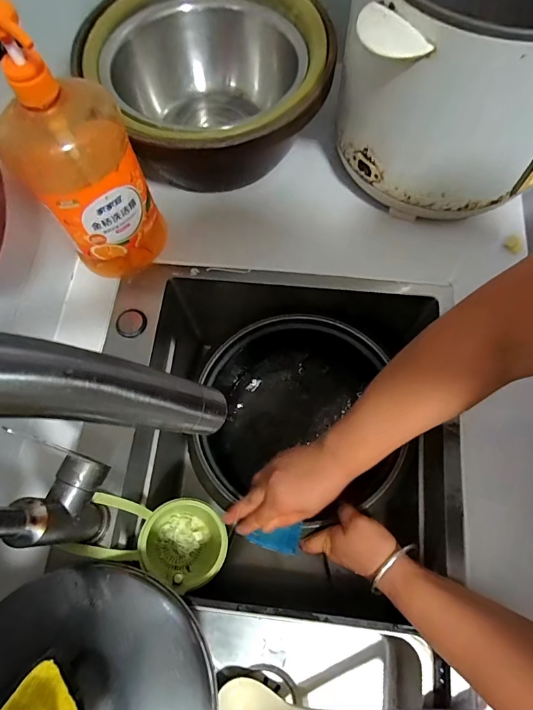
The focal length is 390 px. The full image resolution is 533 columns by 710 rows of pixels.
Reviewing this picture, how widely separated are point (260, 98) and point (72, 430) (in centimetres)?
54.0

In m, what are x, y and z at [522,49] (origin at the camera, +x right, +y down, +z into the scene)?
(0.210, -0.247, 0.339)

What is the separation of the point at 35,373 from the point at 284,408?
0.543 metres

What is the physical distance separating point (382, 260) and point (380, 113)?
162 millimetres

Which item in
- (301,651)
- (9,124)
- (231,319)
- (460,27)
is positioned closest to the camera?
(460,27)

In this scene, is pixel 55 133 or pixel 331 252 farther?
pixel 331 252

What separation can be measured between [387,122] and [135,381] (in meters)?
0.448

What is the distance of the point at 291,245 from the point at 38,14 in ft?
1.890

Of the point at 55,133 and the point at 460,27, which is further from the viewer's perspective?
the point at 55,133

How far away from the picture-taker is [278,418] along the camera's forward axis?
2.066 feet

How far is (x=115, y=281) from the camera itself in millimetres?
531

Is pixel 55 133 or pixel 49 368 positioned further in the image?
pixel 55 133

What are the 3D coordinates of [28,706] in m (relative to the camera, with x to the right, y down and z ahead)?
(-0.134, 0.198, 0.200)

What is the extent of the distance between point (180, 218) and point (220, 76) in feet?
0.770

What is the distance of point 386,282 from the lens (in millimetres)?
514

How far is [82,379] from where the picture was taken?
11.4 cm

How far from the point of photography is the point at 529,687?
10.65 inches

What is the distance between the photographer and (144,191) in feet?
1.527

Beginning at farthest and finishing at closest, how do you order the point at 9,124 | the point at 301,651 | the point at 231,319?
1. the point at 231,319
2. the point at 301,651
3. the point at 9,124

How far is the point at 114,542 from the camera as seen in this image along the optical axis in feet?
1.345

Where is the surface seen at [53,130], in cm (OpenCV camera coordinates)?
(-20.0, -20.8, 38.7)

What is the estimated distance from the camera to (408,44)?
0.365 meters

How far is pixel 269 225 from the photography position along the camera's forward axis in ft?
1.781
